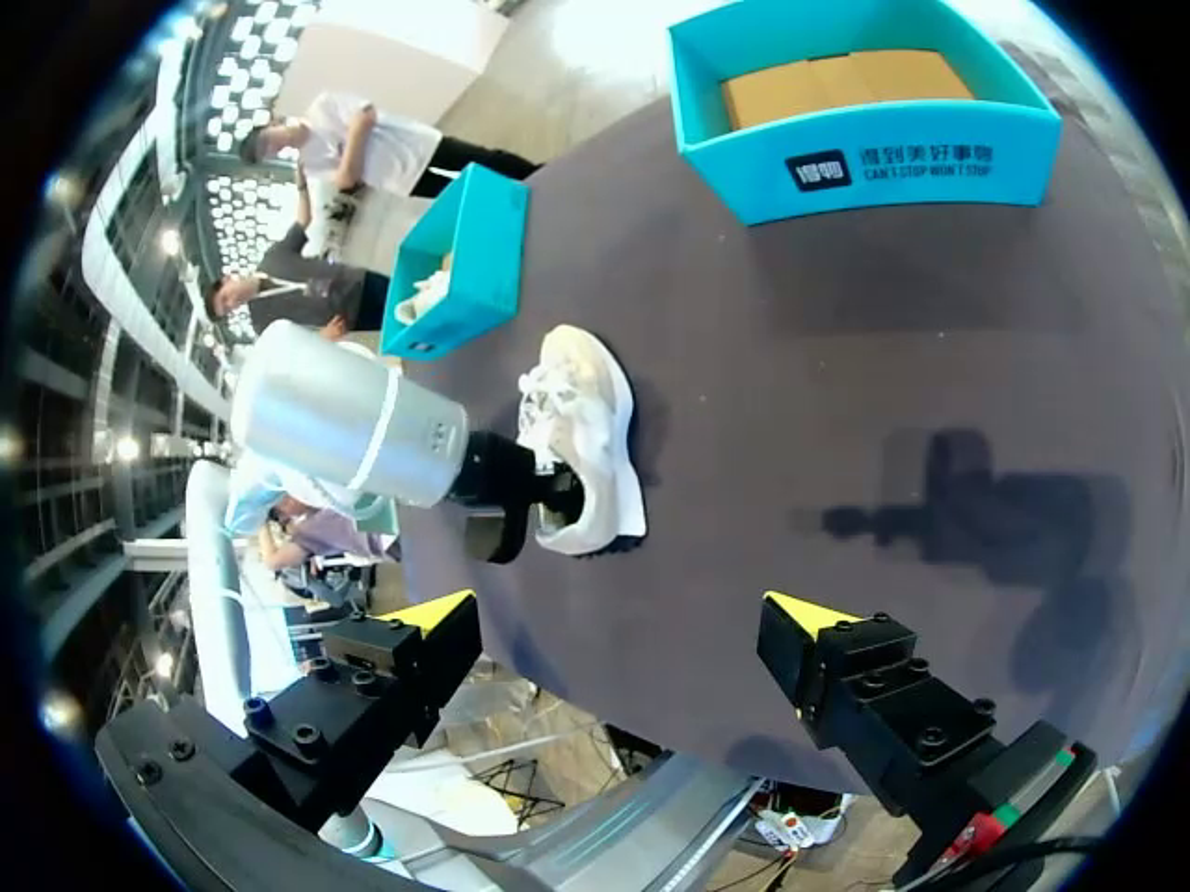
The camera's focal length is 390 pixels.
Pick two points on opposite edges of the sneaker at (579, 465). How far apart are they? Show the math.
True size ≈ 27.2 cm
Edges: (565, 325), (589, 552)
Size in pixels = √((589 - 565)² + (552 - 325)²) = 228 px
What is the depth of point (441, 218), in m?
0.69
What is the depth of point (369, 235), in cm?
451.6
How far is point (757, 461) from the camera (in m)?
0.37
